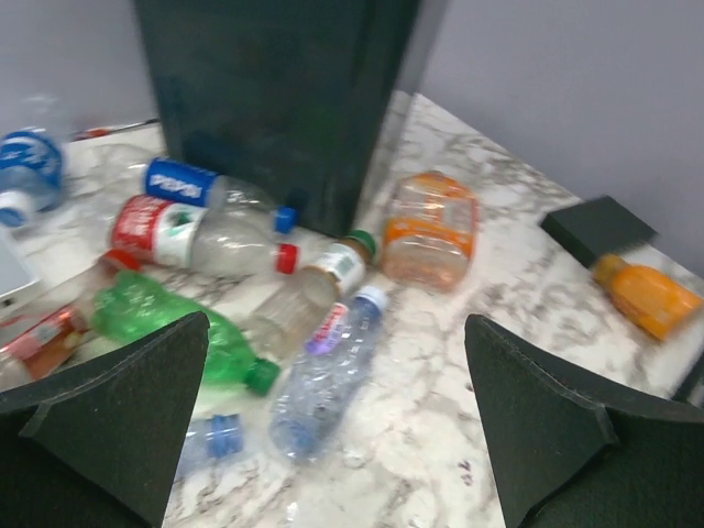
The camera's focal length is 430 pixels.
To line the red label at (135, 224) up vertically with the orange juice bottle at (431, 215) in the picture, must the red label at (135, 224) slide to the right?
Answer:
Yes
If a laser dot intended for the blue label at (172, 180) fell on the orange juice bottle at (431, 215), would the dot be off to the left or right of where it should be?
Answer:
Right
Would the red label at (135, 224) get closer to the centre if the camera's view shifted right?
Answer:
No
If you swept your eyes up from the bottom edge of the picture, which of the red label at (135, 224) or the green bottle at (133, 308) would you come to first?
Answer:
The green bottle
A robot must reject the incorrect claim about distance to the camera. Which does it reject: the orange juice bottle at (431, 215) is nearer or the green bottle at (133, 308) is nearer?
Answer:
The orange juice bottle is nearer
